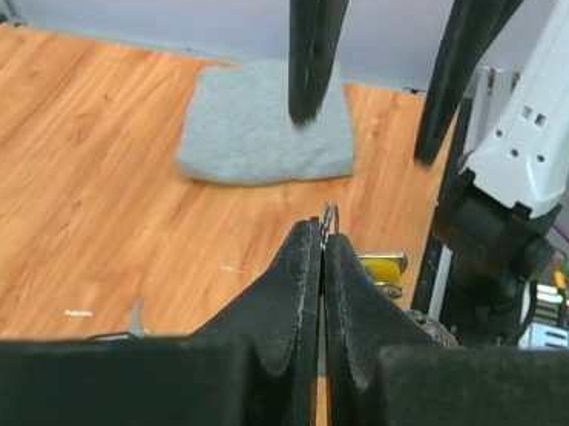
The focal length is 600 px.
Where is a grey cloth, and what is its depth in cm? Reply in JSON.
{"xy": [243, 140], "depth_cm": 66.8}
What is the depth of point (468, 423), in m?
0.03
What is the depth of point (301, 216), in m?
0.62
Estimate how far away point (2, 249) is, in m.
0.61
